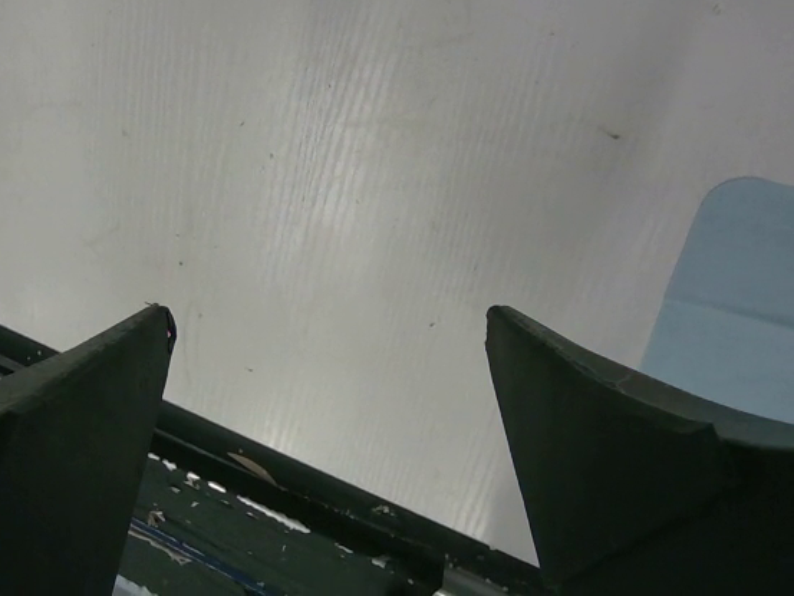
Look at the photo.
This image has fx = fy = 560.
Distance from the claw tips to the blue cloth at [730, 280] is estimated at 0.163 m.
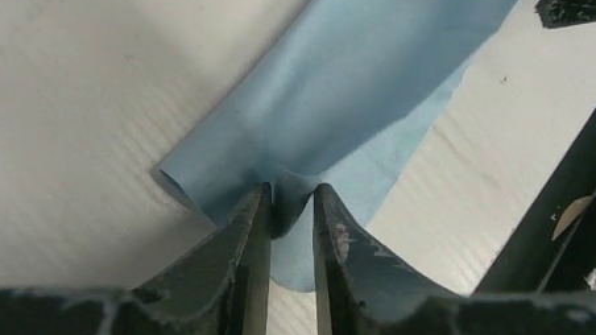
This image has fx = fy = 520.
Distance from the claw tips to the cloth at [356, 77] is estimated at 0.049 m.
